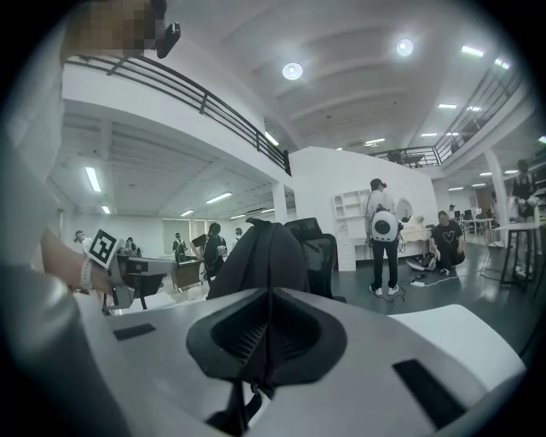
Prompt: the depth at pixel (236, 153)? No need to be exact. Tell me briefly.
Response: The range from the camera to pixel (236, 153) is 77 in.

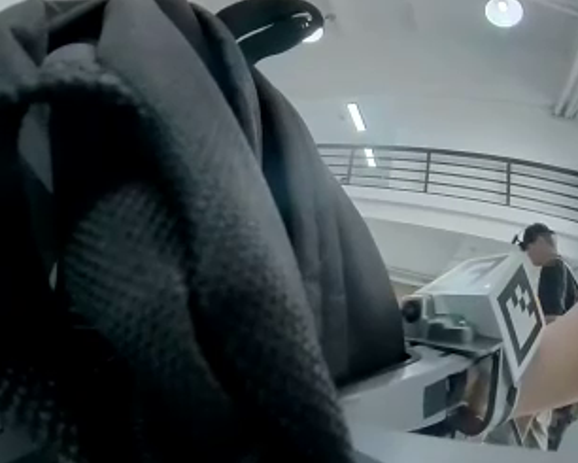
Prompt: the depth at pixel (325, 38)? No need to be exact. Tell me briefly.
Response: The range from the camera to pixel (325, 38) is 213 in.

